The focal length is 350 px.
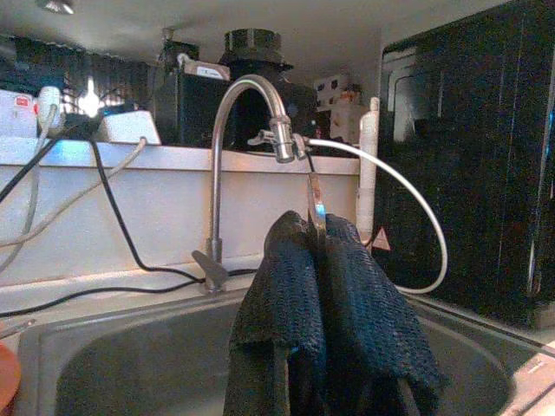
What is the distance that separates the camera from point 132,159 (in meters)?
0.49

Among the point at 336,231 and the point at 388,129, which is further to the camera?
the point at 388,129

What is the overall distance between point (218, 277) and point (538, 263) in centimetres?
46.5

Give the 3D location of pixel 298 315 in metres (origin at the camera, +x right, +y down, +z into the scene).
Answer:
(0.003, 0.018, 0.061)

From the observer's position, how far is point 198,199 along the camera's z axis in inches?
24.43

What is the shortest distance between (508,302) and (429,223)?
16.3cm

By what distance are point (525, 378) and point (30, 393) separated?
1.676 feet

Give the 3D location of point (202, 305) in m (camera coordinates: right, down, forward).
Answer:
(-0.121, 0.147, 0.545)

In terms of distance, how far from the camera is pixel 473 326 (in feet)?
1.66

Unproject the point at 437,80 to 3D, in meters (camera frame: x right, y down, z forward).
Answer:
(0.256, -0.214, 0.565)

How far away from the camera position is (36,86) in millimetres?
503

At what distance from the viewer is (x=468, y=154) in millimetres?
532

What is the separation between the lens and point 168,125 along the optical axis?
70.9 cm

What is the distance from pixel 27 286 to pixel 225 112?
1.236ft

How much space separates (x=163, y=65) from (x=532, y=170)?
2.468ft

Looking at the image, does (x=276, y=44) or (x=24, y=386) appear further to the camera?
(x=276, y=44)

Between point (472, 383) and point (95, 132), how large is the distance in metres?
0.62

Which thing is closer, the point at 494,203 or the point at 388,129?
the point at 494,203

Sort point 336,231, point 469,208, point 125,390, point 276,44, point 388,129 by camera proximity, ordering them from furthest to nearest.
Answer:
point 276,44
point 388,129
point 469,208
point 125,390
point 336,231

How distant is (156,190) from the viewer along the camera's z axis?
1.894ft

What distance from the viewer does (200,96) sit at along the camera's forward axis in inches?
26.78

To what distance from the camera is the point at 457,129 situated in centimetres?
54.3

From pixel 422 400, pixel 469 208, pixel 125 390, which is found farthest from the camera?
pixel 469 208
